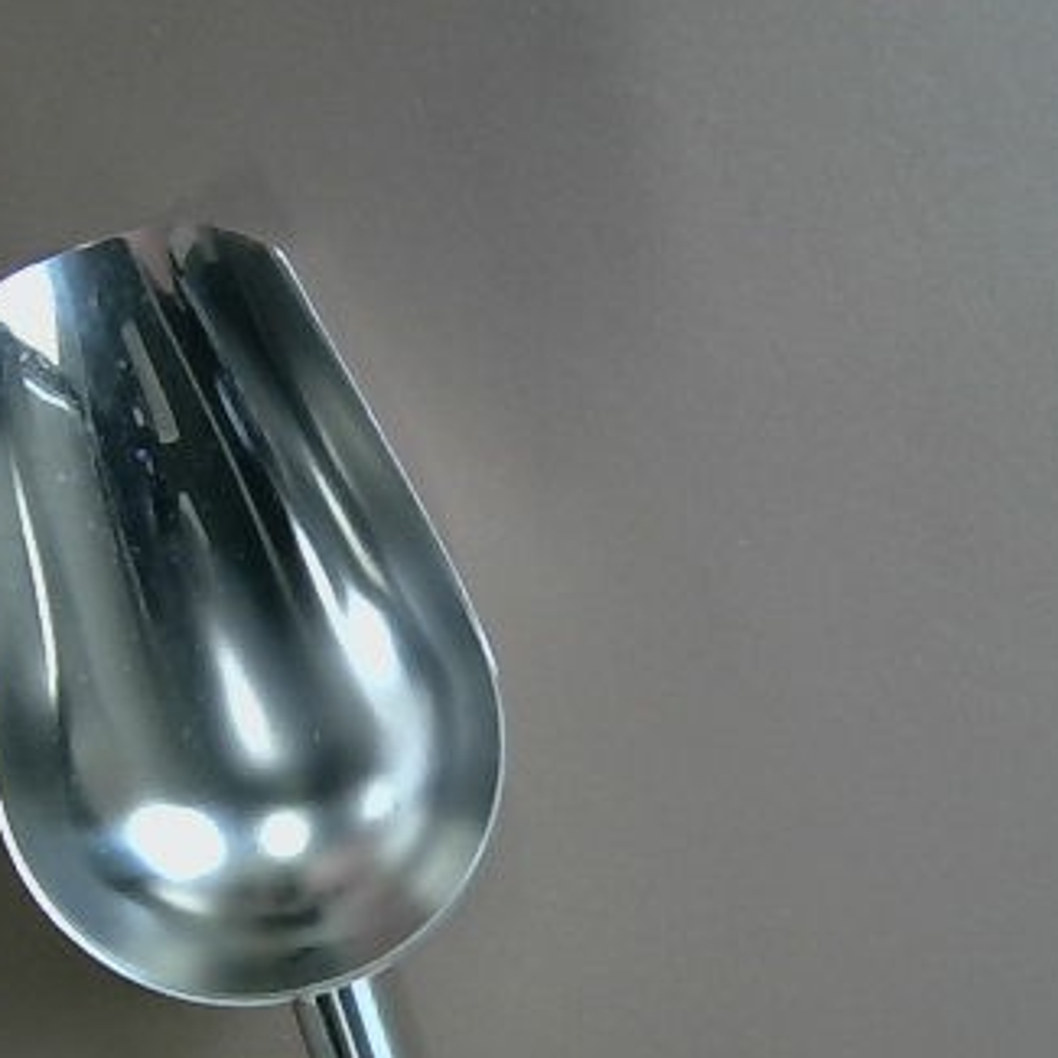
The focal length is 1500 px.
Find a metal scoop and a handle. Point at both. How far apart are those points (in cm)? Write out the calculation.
Metal scoop: at (236, 691), depth ≈ 29.6 cm
Handle: at (349, 1043), depth ≈ 29.1 cm
Offset in the image plane ≈ 7.2 cm
Depth offset = 29.6 − 29.1 = 0.5 cm
Distance = √(offset in the image plane² + depth offset²) = √(7.2² + 0.5²) = 7.2 cm
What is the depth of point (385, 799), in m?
0.30
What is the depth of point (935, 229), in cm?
30.3
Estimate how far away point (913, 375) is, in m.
0.31
